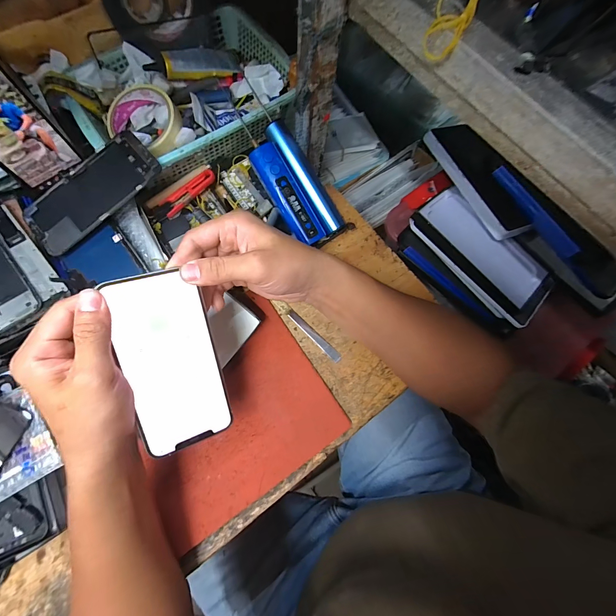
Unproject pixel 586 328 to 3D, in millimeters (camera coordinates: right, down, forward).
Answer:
(356, 27, 400)

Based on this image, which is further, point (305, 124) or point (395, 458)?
point (395, 458)

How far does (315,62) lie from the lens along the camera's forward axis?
275 mm

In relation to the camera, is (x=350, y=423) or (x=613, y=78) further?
(x=350, y=423)

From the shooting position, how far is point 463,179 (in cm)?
38.7

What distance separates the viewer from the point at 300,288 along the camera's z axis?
0.906ft

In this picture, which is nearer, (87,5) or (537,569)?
(537,569)

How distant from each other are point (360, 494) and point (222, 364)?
0.33 meters

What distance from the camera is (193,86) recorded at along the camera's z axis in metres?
0.41

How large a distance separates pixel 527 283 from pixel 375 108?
501 millimetres

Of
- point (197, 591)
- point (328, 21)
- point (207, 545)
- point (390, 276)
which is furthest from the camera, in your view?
point (197, 591)

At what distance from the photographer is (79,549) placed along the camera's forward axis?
0.22 m

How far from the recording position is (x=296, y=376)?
0.36 m

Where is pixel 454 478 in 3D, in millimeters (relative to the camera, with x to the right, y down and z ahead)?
(200, 234, 425)

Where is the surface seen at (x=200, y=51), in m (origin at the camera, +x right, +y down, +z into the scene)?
(-0.146, -0.346, 0.400)

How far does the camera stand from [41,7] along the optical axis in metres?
0.31

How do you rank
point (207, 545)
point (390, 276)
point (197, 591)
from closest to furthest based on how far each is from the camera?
point (207, 545)
point (390, 276)
point (197, 591)

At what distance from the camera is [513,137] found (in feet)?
0.69

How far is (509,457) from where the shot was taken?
26.8 centimetres

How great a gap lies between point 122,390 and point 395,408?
0.35m

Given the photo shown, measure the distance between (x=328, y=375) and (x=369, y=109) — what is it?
60.8 cm

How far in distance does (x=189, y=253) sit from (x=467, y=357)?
0.28 meters

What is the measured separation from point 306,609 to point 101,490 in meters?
0.32
